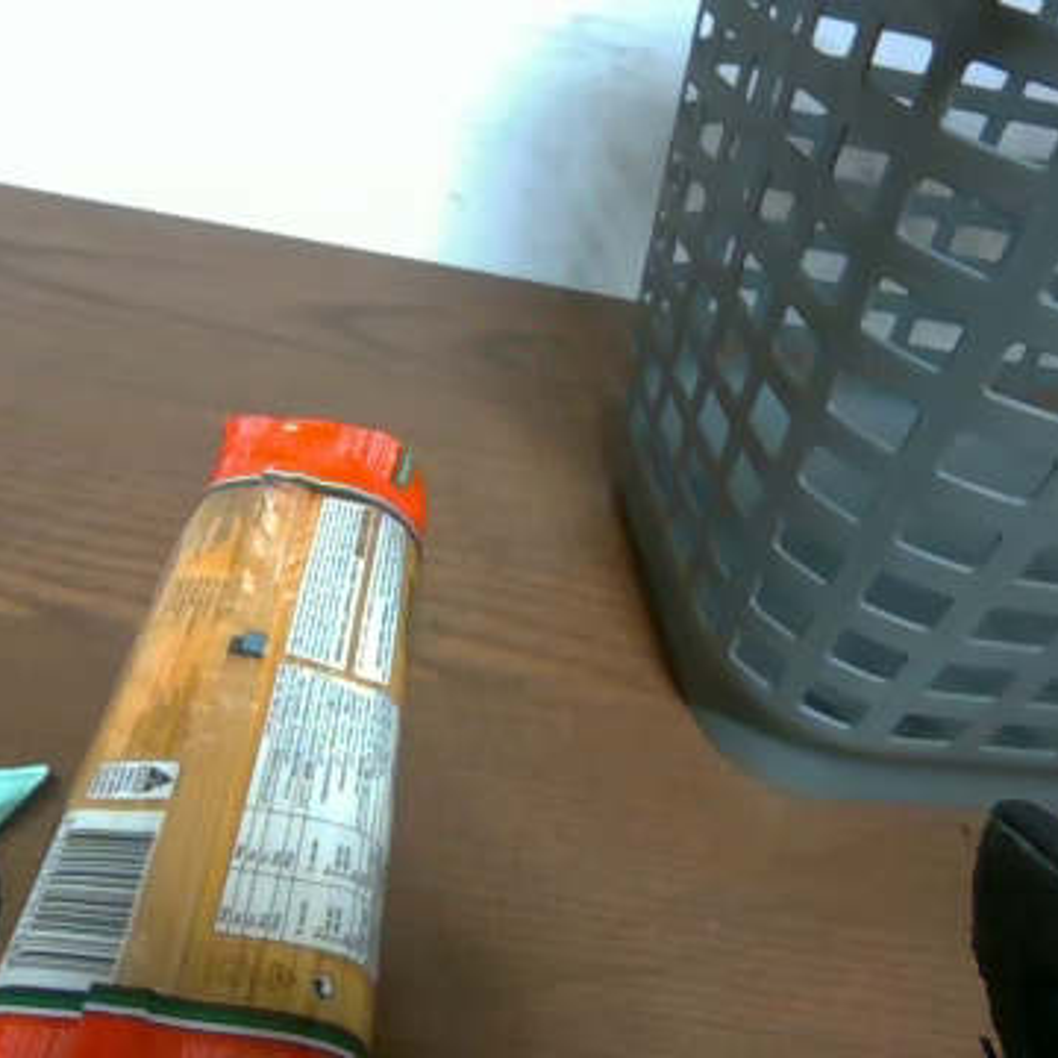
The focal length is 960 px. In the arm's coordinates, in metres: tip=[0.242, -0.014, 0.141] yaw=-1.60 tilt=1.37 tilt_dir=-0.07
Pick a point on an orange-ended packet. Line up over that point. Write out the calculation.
Orange-ended packet: at (192, 950)
Going straight down, the gripper lands: below the picture
Error right in the picture ≈ -0.032 m
Error up in the picture ≈ 0.052 m
Picture right, in the arm's axes = (cos(yaw), sin(yaw)) = (cos(-1.60), sin(-1.60)) = (-0.029, -1.000)
Picture up, in the arm's axes = (-sin(yaw), cos(yaw)) = (1.000, -0.029)
Move = error right · picture right + error up · picture up = -0.032 · (-0.029, -1.000) + 0.052 · (1.000, -0.029) = (0.053, 0.030) m
Goal = tip + move = (0.242, -0.014) + (0.053, 0.030) = (0.295, 0.016) m
Distance to move = √(0.053² + 0.030²) = 0.061 m
Lined up to begin with (within 0.02 m)? 0.061 ≥ 0.02, so no
